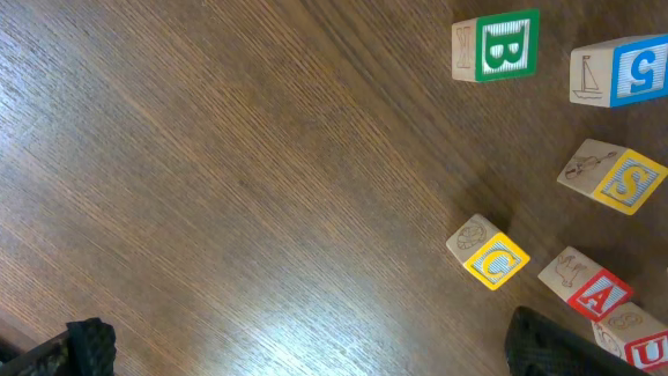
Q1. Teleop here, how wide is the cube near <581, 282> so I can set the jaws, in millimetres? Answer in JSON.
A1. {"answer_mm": 29}

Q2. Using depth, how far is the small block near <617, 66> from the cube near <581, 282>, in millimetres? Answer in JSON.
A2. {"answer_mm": 127}

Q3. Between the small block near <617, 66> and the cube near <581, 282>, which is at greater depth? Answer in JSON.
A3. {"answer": "cube"}

